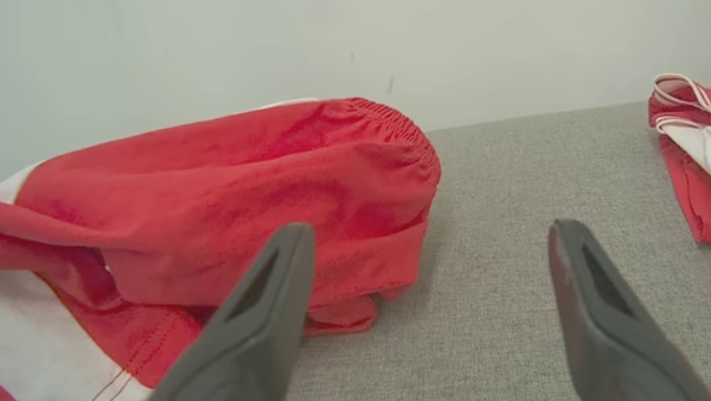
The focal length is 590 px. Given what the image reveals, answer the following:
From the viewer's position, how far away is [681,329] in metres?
0.21

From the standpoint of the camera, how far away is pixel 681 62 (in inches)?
21.67

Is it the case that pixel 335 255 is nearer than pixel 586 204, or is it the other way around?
pixel 335 255

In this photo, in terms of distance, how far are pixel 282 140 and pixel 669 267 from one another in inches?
7.25

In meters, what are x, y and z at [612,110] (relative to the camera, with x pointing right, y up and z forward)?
(0.201, 0.072, 0.437)

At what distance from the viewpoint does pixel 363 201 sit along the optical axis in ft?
0.81

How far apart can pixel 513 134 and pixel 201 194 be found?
0.28m

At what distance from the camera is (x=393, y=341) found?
0.839 feet

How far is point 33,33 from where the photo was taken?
69.8 cm

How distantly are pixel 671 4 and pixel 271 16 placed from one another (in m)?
0.40

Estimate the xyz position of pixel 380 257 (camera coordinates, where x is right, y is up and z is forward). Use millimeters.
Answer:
(11, -23, 247)

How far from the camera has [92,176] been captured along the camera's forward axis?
237 mm

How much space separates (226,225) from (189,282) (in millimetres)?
25

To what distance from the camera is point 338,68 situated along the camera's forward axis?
25.07 inches

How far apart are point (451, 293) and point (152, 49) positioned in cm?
52.0

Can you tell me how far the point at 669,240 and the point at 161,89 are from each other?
22.81 inches

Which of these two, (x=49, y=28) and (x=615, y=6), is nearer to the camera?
(x=615, y=6)

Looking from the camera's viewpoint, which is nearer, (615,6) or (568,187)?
(568,187)

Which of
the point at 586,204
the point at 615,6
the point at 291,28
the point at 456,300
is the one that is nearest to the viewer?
the point at 456,300

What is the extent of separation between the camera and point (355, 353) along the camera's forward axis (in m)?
0.26

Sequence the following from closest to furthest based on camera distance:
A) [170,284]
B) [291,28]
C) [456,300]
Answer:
[170,284] < [456,300] < [291,28]

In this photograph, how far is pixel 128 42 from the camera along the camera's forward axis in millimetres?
677

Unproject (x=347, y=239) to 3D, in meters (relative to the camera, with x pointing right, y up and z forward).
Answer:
(-0.003, -0.016, 0.244)
